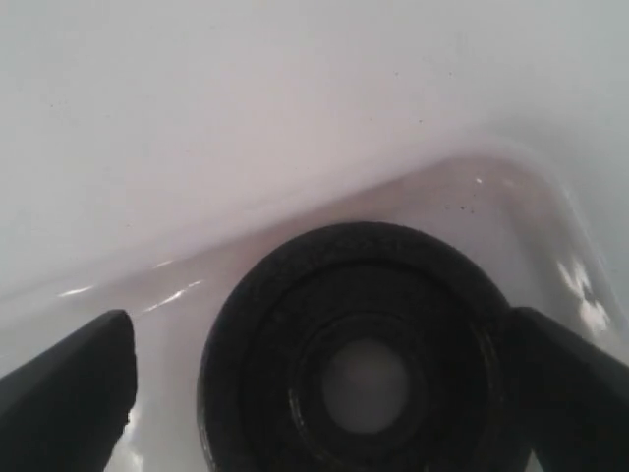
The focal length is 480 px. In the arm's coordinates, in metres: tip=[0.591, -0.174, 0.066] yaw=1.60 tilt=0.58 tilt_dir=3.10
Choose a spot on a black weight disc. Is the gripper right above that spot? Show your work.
Black weight disc: pixel (344, 284)
Going straight down, the gripper lands at: (317, 341)
Error right in the picture ~ 0.007 m
Error up in the picture ~ 0.015 m
Picture right, in the arm's axes = (cos(yaw), sin(yaw)) = (cos(1.60), sin(1.60)) = (-0.029, 1.000)
Picture up, in the arm's axes = (-sin(yaw), cos(yaw)) = (-1.000, -0.029)
Move = error right * picture right + error up * picture up = 0.007 * (-0.029, 1.000) + 0.015 * (-1.000, -0.029) = (-0.015, 0.007) m
Goal = tip + move = (0.591, -0.174) + (-0.015, 0.007) = (0.576, -0.167) m
Length of the move = sqrt((-0.015)**2 + 0.007**2) = 0.017 m
Lined up (within 0.02 m)? 0.017 < 0.02, so yes
